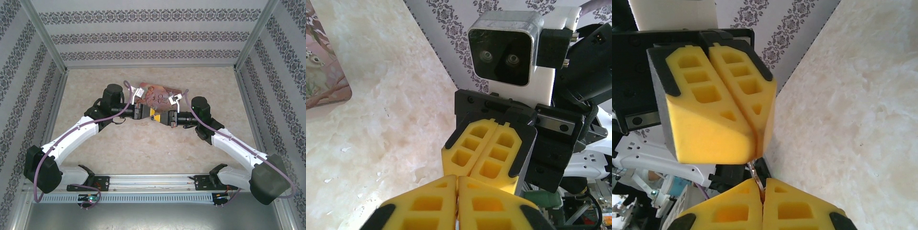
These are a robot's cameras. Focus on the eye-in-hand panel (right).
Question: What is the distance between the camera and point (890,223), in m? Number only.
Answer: 0.267

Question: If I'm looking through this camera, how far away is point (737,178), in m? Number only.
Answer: 0.442

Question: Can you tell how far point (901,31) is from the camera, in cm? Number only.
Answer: 38.6

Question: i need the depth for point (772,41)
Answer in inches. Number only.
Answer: 27.4

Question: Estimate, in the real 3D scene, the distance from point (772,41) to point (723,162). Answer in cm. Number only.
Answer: 66.6

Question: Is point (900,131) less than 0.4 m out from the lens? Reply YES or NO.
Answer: YES

